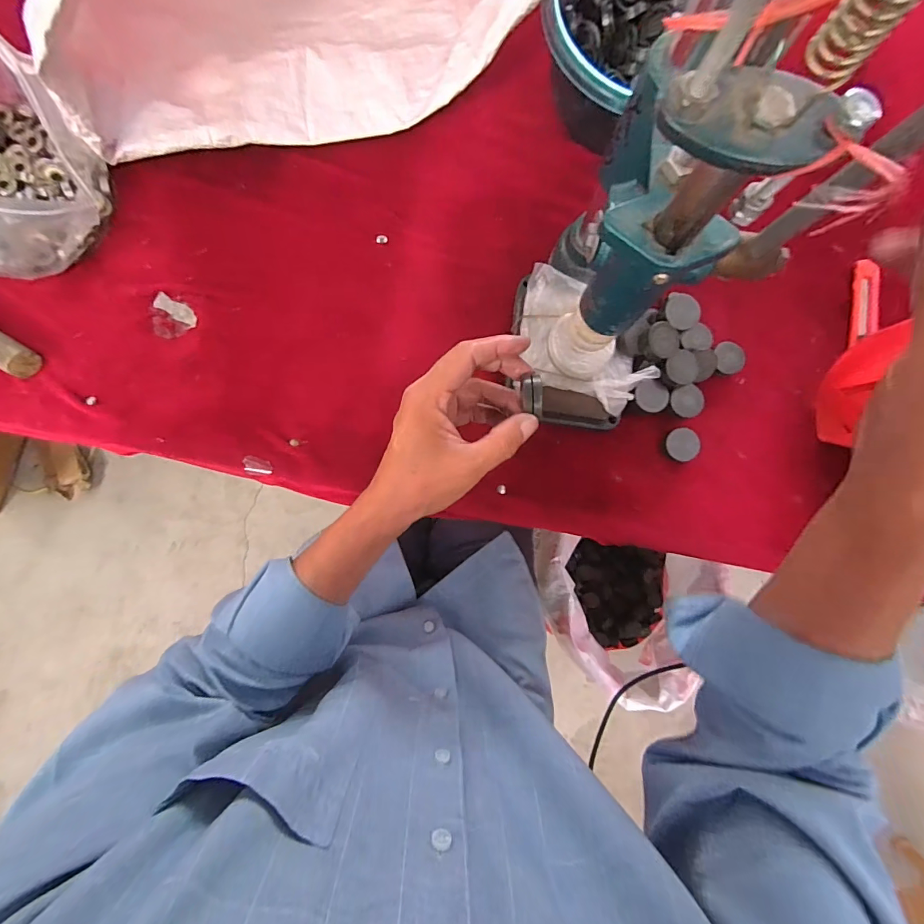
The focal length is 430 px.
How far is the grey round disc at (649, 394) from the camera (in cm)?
40.4
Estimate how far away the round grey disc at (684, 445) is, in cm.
41.4
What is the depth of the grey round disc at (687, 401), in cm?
40.8
